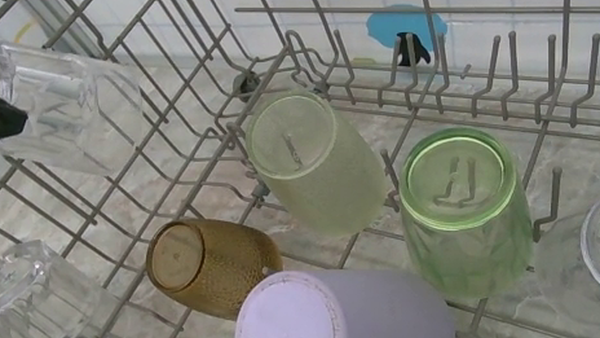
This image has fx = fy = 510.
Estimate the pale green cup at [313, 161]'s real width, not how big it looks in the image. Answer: 6.8 cm
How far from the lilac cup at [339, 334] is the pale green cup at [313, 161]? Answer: 12.3 cm
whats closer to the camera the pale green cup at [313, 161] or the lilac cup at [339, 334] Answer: the lilac cup
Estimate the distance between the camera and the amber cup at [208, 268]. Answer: 33.2 cm
